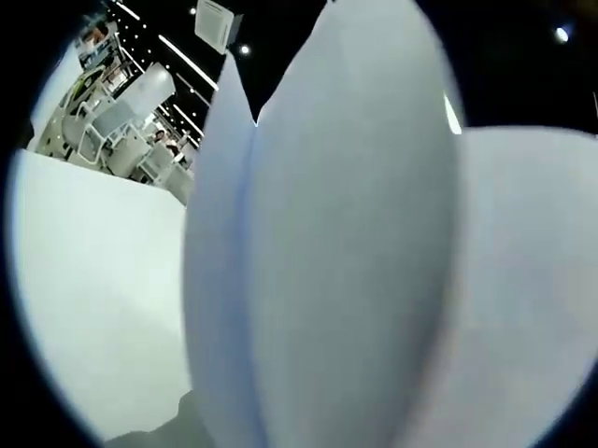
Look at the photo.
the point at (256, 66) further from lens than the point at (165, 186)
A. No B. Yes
B. Yes
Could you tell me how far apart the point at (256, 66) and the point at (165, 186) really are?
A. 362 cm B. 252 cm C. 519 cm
B. 252 cm
